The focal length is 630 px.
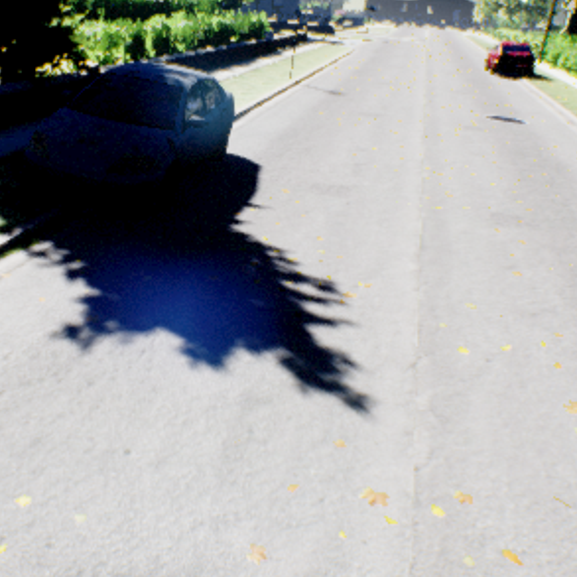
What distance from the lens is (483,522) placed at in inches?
167

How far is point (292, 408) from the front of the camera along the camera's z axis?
4930 millimetres

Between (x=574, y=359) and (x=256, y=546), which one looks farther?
(x=574, y=359)

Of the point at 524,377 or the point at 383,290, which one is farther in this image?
the point at 383,290

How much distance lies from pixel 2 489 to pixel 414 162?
34.9 ft

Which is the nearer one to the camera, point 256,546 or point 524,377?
point 256,546

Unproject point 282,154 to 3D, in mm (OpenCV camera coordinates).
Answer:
(-134, -2648, 12176)

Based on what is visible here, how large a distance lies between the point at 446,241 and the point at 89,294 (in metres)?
4.90

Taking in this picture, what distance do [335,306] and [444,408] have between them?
1.66m

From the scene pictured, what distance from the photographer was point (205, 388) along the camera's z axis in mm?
4964

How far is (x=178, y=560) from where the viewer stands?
3566 mm

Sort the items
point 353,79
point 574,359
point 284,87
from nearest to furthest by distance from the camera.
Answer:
point 574,359
point 284,87
point 353,79

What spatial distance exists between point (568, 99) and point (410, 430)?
77.6ft

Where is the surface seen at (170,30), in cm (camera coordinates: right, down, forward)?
(-391, -861, 1974)

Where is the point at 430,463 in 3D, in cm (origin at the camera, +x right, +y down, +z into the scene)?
(92, 114, 464)

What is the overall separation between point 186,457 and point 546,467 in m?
2.47

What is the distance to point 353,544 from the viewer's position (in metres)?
3.90

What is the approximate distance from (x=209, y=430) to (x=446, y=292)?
12.0ft

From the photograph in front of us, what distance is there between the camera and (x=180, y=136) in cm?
839

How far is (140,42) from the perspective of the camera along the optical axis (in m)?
18.1

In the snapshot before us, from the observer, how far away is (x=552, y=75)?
3454cm

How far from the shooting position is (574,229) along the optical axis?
10001mm

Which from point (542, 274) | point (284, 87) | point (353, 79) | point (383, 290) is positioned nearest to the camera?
point (383, 290)
